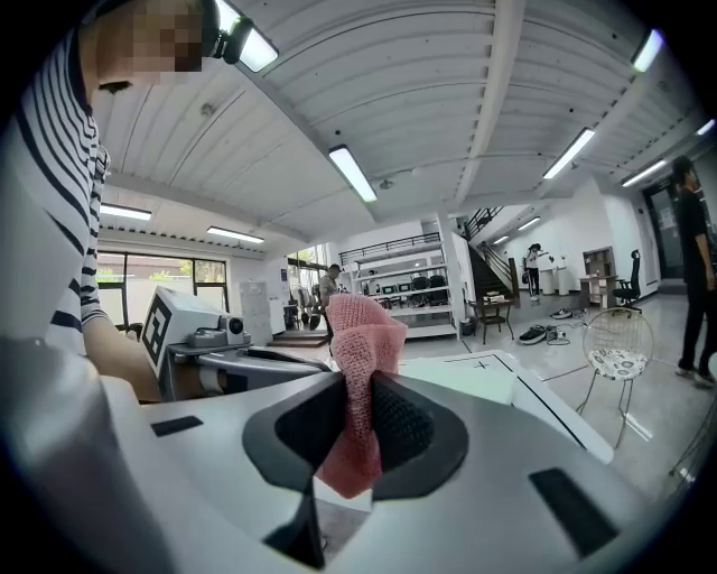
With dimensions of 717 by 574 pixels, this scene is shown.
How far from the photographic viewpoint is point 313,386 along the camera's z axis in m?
0.080

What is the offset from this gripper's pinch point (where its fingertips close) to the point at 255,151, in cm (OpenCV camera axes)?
(-117.7, -163.1, 133.6)

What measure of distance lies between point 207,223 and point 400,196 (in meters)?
3.724

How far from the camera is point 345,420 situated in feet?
0.315

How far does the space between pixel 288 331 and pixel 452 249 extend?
15.841 ft

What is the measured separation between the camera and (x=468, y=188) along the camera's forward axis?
8.001 ft

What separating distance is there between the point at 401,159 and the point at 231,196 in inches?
102.42

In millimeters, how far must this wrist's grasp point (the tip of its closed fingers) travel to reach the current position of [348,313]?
38

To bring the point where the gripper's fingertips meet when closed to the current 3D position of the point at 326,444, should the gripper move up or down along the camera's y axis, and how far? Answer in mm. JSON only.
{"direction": "down", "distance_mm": 36}

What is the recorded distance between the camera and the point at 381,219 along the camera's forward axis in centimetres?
372.1

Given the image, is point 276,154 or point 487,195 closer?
point 276,154

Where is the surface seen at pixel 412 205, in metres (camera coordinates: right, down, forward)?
(1.144, -1.817, 3.357)

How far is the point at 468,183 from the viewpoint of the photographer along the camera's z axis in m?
2.281

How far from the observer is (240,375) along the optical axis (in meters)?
0.091

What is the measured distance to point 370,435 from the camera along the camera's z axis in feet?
0.300

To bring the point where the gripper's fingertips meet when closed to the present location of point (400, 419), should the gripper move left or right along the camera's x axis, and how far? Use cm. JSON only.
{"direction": "right", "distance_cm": 2.7}

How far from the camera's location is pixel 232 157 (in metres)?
1.397

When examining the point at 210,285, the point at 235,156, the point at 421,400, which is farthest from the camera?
the point at 210,285

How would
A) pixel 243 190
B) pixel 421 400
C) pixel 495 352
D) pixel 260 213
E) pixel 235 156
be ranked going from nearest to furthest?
pixel 421 400
pixel 495 352
pixel 235 156
pixel 243 190
pixel 260 213

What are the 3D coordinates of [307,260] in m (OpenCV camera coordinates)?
(-1.573, -0.884, 4.961)

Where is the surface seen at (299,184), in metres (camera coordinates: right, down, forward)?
(-0.896, -1.576, 2.224)

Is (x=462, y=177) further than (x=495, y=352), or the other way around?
(x=462, y=177)

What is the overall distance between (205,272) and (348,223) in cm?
372.5

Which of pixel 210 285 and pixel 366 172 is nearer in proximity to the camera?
pixel 366 172

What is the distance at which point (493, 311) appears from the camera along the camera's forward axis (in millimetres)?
2667

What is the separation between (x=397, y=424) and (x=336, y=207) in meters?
3.485

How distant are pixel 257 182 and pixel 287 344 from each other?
3655 millimetres
